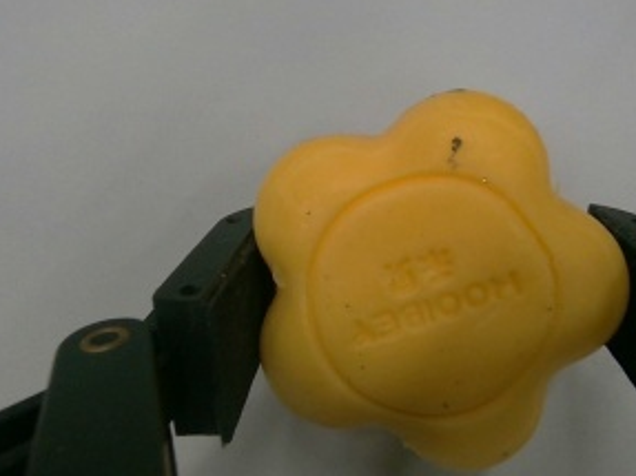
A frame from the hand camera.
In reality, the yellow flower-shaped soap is 2 inches wide.
